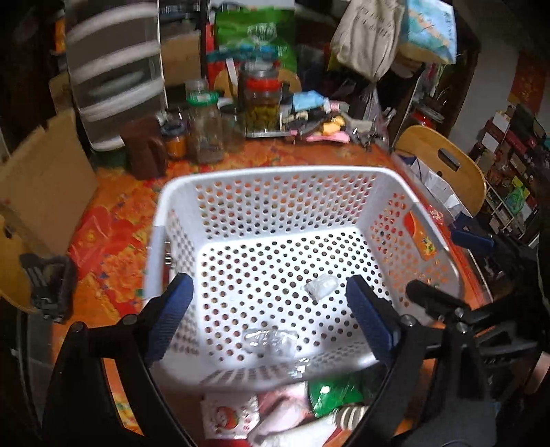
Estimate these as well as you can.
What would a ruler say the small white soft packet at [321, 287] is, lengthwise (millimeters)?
42 mm
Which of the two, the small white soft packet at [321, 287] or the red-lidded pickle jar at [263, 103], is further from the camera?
the red-lidded pickle jar
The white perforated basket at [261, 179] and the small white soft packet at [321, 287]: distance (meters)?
0.150 m
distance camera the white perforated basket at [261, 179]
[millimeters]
243 mm
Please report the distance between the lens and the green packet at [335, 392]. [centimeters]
17.5 cm
